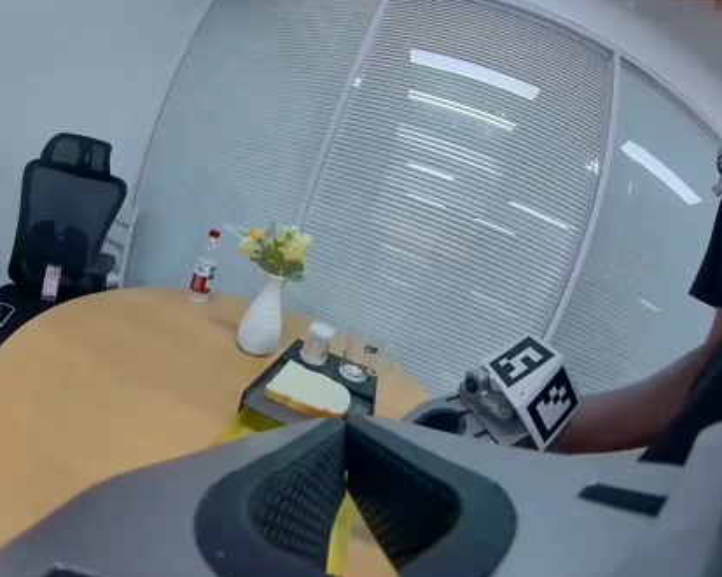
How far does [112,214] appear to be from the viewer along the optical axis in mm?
880

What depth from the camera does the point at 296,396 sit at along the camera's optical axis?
393 mm

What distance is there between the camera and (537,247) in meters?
0.924

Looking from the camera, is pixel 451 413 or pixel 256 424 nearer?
pixel 451 413

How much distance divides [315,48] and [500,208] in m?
1.097

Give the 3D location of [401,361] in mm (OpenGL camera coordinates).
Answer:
(168, -301, -1076)

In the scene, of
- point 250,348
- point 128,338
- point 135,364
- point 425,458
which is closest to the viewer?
point 425,458

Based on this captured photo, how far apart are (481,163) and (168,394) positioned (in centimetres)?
117.1

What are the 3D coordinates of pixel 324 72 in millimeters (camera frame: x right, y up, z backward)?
(-147, 964, -964)

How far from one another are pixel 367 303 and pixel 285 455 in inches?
39.47

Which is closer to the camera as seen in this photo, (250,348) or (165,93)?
(250,348)

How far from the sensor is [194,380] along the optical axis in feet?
1.397

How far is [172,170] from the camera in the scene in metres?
1.145

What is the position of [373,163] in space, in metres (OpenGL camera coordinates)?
(0.054, 0.498, -0.989)

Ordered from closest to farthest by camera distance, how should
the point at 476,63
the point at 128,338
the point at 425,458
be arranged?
1. the point at 425,458
2. the point at 128,338
3. the point at 476,63

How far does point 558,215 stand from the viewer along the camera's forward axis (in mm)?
890

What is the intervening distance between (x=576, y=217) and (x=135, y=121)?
7.268 ft

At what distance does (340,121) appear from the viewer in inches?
38.64

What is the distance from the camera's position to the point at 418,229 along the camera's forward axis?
99.7cm

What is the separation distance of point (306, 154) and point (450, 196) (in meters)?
0.616

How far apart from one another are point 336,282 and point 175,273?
2.981 ft

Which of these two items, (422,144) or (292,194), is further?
(292,194)

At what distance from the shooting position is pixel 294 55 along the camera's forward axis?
0.968 metres
